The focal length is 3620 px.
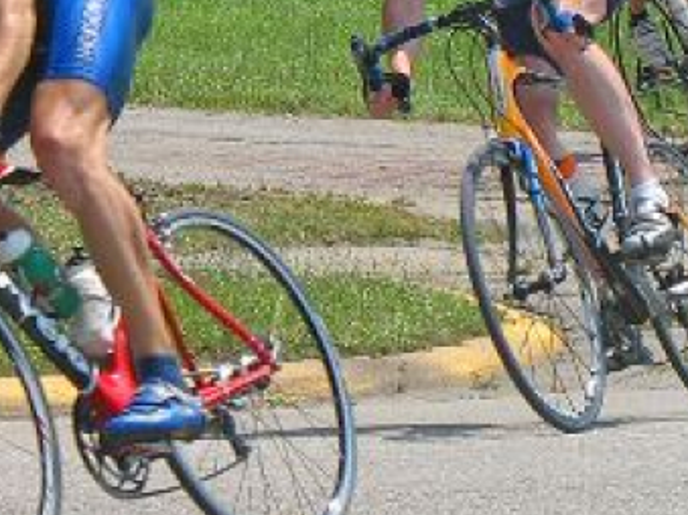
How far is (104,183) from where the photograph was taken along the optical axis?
7.71 metres

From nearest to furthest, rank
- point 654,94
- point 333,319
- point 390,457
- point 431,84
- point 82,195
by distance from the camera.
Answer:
1. point 82,195
2. point 390,457
3. point 333,319
4. point 654,94
5. point 431,84

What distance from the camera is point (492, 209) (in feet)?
33.8

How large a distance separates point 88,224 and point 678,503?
189 centimetres

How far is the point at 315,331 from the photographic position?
8564 mm

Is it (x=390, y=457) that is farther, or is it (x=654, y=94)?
(x=654, y=94)

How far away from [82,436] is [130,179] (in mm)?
7736

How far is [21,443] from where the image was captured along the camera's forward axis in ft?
25.3

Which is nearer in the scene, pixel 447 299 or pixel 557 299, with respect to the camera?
pixel 557 299

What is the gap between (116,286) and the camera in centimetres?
781

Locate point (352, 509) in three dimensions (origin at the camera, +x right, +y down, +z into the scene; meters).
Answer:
(0.02, 0.62, 8.86)

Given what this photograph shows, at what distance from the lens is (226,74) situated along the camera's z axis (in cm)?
2102

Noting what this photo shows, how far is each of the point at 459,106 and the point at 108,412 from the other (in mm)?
11706

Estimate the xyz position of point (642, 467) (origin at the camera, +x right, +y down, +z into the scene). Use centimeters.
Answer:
(78, 55, 950)

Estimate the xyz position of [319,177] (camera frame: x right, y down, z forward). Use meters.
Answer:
(-0.11, -0.37, 16.50)

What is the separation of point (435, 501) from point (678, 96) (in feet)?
27.2

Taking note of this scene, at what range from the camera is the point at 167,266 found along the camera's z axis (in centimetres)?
814

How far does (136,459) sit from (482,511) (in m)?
1.22

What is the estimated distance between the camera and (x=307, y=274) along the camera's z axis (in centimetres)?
1304

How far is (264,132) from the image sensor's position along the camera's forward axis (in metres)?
18.4

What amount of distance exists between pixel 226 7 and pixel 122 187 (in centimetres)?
1791

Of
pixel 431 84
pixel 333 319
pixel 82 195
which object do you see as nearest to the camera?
pixel 82 195

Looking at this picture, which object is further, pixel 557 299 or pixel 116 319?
pixel 557 299
